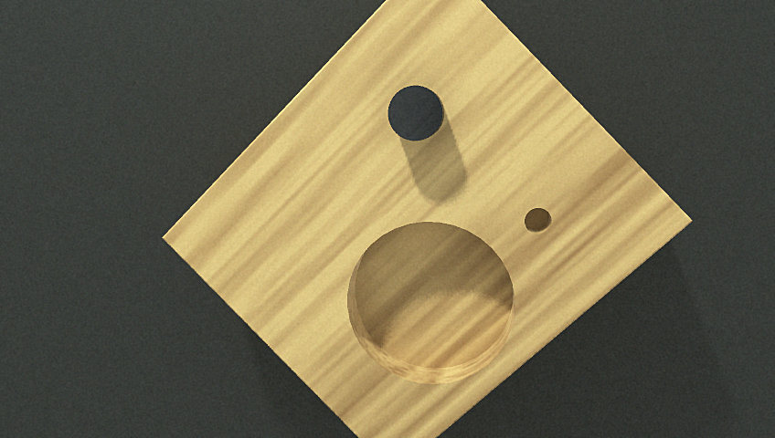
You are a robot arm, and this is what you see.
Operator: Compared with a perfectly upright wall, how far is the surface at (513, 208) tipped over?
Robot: 90°
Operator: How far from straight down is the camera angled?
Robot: 12°
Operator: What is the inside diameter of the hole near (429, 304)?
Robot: 4 centimetres
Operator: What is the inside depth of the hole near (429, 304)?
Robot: 1 centimetre
